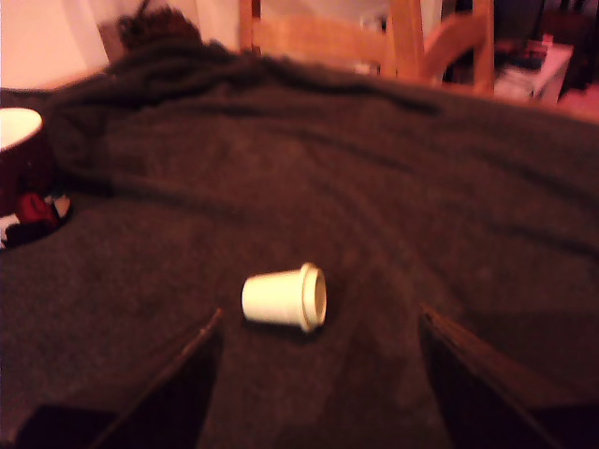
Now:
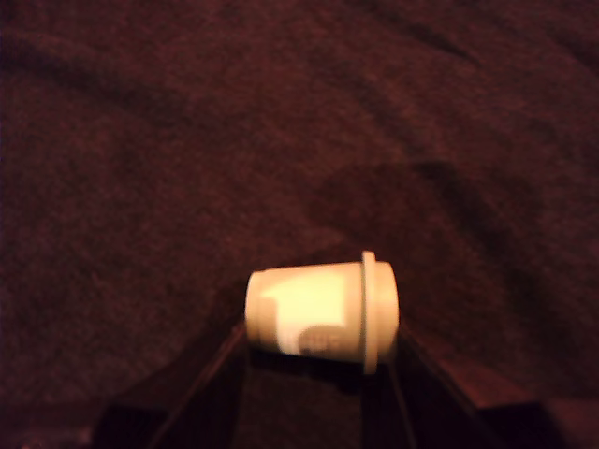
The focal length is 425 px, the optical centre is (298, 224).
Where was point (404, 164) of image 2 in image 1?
[360, 232]
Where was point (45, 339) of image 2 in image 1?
[152, 321]
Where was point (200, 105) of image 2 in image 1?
[242, 209]
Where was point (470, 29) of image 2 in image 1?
[415, 155]
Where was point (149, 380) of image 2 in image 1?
on the gripper
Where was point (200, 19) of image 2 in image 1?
[246, 166]
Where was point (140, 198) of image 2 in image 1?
[205, 257]
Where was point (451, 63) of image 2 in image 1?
[399, 176]
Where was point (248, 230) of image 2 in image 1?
[262, 269]
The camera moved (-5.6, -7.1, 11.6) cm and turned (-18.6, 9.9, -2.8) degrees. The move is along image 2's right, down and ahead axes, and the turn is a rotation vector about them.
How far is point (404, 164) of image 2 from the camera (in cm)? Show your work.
Same point in image 1: (360, 232)
Lens distortion: small
Corrected for the turn = (360, 232) rotated by (18.6, -9.9, 2.8) degrees = (290, 92)
Shift in x = 290 - 404 = -114 px
Pixels from centre = 290 - 298 = -8 px
Depth = (focal length × move right - pixels from centre × move ahead) / shift = (425 × (-5.6) - (-8) × 11.6) / (-114) = (-2380 - (-92.8)) / (-114) = -2287.2 / (-114) = 20.1 cm
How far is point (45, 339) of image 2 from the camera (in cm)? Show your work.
Same point in image 1: (152, 321)
Lens distortion: small
Corrected for the turn = (152, 321) rotated by (18.6, -9.9, 2.8) degrees = (66, 173)
Shift in y = 173 - 339 = -166 px
Pixels from centre = 173 - 224 = -51 px
Depth = (focal length × move down - pixels from centre × move ahead) / shift = (425 × (-7.1) - (-51) × 11.6) / (-166) = (-3017.5 - (-591.6)) / (-166) = -2425.9 / (-166) = 14.6 cm
